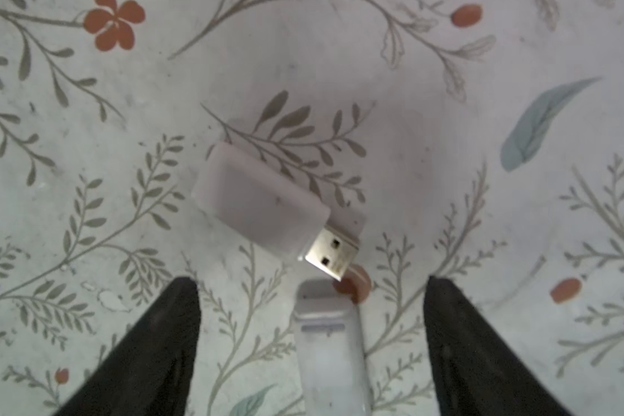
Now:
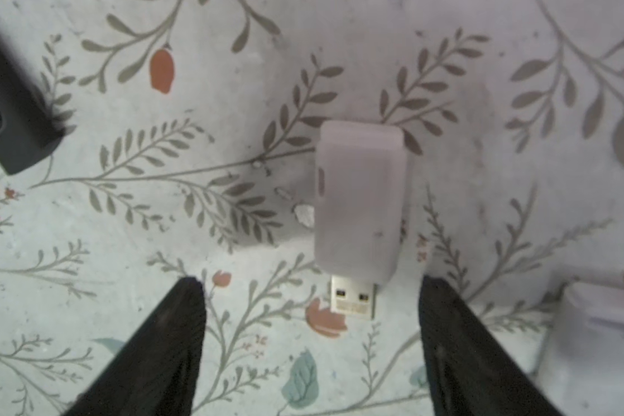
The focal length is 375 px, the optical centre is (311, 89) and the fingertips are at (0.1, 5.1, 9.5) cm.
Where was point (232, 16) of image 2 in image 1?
[22, 160]
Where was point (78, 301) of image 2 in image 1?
out of view
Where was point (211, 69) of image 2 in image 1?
[17, 202]
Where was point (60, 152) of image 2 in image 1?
out of view
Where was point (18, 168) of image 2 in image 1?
out of view
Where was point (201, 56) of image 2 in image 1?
[8, 194]
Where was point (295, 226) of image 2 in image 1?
[103, 311]
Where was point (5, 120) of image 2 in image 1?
out of view
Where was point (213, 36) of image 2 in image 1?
[13, 177]
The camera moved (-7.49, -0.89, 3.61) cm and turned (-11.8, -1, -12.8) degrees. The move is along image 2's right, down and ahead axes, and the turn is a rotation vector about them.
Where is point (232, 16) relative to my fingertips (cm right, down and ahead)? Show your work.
Match in image 1: (22, 160)
Lens distortion: small
With the camera's turn undone = (22, 160) rotated by (11.8, 1, 12.8) degrees = (32, 18)
Parallax in x = 32 - 232 = -200 px
Pixels from centre = 32 - 311 = -279 px
Depth = (focal length * move right - pixels from centre * move ahead) / parallax = (375 * (-7.49) - (-279) * 3.61) / (-200) = (-2808.75 - (-1007.19)) / (-200) = -1801.56 / (-200) = 9.0 cm
Right of the camera: about -1.9 cm
Down from the camera: about -1.6 cm
From the fingertips = (right, down, depth) - fingertips = (-1.9, -1.6, 9.0) - (0.1, 5.1, 9.5) = (-2.0, -6.7, -0.5) cm
Would closing now pinch that exact spot? no
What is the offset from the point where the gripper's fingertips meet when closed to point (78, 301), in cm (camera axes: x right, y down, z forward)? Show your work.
Match in image 1: out of view, so can't triangulate
Estimated depth: about 12.8 cm
Right of the camera: about -8.0 cm
Down from the camera: about 6.8 cm
From the fingertips = (right, down, depth) - fingertips = (-8.0, 6.8, 12.8) - (0.1, 5.1, 9.5) = (-8.1, 1.7, 3.3) cm
Would closing now pinch that exact spot? no
